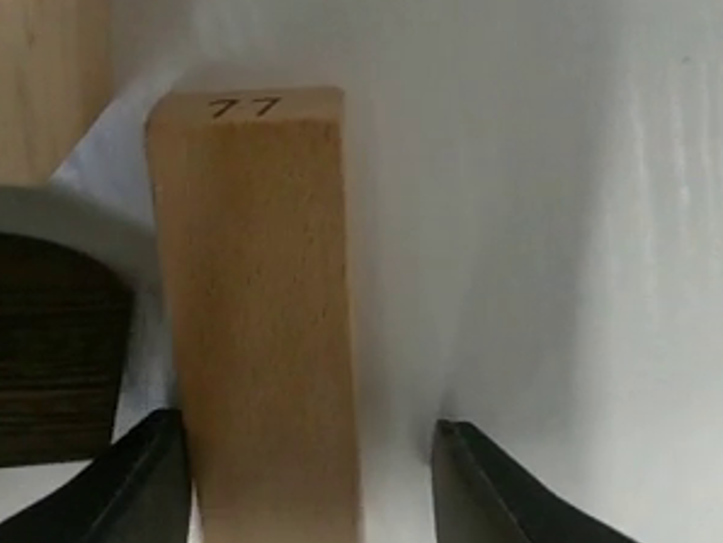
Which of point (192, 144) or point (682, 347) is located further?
point (682, 347)

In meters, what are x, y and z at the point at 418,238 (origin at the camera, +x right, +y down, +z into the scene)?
(0.008, -0.004, 0.134)

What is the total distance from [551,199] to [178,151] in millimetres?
51

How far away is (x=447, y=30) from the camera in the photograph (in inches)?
4.76

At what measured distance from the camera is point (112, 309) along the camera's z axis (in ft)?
0.413

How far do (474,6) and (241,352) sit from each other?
0.053 m

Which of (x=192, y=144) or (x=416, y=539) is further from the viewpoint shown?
(x=416, y=539)

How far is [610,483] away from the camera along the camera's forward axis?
153 millimetres

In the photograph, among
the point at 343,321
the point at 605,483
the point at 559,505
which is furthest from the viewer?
the point at 605,483

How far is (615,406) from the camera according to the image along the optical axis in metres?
0.147

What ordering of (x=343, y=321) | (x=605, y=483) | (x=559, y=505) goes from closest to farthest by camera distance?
(x=559, y=505)
(x=343, y=321)
(x=605, y=483)

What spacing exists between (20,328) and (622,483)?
0.095 m

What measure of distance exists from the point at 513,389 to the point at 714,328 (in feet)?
0.100

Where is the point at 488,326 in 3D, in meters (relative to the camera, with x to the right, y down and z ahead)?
(0.018, 0.008, 0.140)

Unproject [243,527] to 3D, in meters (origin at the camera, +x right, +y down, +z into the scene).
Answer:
(-0.017, 0.038, 0.139)

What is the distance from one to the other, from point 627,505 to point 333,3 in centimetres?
9.2

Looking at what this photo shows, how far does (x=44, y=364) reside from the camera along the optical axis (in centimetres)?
12.4

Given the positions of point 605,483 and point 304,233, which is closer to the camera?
point 304,233

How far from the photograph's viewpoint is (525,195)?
0.430ft

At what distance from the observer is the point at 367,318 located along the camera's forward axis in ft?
0.458

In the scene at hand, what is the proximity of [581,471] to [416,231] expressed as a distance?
0.050 metres

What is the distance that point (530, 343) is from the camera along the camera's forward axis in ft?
0.465

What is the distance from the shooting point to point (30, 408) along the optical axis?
12.6 cm
